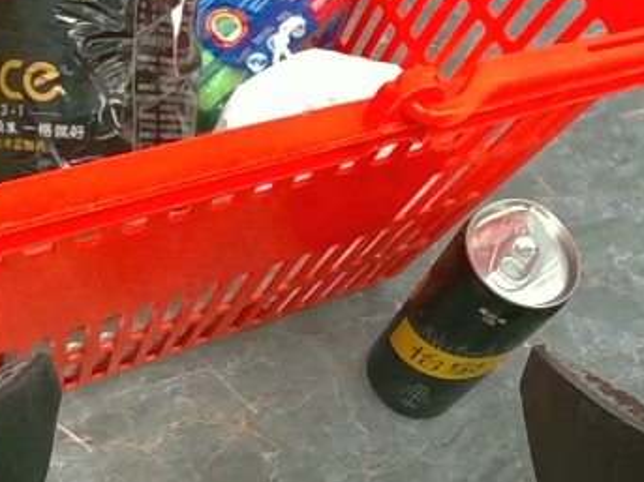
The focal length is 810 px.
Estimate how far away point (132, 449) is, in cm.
41.5
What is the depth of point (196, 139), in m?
0.226
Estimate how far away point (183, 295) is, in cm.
34.5
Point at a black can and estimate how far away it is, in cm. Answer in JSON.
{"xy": [500, 282], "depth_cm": 34.3}
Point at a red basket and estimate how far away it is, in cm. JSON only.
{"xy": [139, 239], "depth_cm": 27.1}
